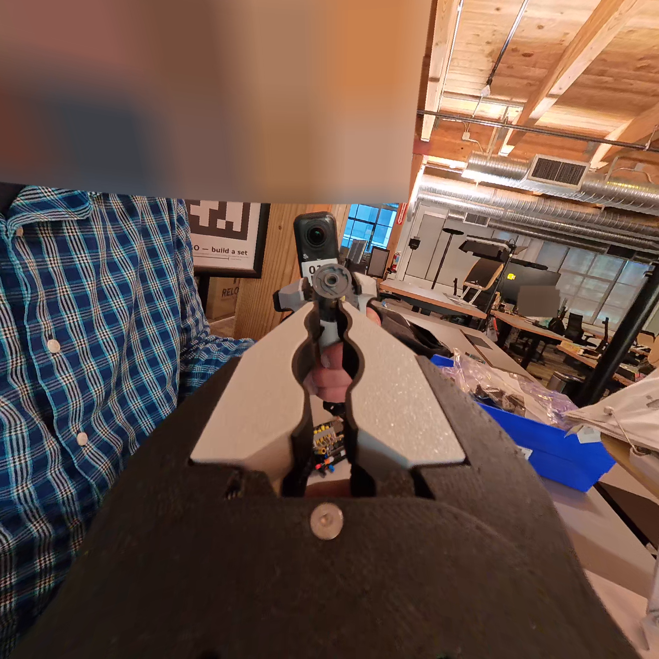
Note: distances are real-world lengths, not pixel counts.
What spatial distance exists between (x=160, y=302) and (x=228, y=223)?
383 millimetres

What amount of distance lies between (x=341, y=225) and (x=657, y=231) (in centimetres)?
727.6

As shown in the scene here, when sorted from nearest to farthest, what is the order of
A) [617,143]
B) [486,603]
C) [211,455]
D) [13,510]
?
[486,603]
[211,455]
[13,510]
[617,143]

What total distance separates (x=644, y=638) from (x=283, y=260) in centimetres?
82.5

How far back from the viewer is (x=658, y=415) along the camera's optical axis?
281 mm

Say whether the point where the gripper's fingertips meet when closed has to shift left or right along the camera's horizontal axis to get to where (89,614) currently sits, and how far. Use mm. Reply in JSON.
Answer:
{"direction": "left", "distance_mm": 35}

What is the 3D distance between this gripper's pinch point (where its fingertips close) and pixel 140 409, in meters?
0.258

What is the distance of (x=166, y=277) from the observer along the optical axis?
32.5cm

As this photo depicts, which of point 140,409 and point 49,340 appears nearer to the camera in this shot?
point 49,340

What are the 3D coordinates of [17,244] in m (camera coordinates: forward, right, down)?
(0.190, -0.215, -0.059)

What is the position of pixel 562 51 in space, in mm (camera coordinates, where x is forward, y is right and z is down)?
(2798, 2361, -2816)

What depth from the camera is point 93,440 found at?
0.786 ft

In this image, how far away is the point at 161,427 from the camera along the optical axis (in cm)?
7.0

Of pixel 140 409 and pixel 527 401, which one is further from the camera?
pixel 527 401

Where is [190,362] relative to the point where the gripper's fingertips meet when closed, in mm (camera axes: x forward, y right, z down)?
(246, -201, 63)

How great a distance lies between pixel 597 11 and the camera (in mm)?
2275

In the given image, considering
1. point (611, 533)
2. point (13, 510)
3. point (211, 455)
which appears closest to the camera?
point (211, 455)

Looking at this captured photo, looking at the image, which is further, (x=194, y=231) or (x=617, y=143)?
(x=617, y=143)

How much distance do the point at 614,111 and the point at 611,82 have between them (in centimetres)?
56.7

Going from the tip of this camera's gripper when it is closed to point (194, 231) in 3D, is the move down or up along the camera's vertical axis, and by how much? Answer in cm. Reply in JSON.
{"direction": "up", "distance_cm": 19.5}

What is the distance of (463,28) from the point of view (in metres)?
2.848

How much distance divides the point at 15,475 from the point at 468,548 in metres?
0.288

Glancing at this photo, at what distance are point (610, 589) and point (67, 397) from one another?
58.6cm

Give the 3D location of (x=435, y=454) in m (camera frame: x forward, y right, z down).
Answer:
(0.065, 0.025, 0.029)

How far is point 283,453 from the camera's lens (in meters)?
0.069

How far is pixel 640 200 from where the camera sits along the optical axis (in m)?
3.739

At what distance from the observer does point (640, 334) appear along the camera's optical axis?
15.570 feet
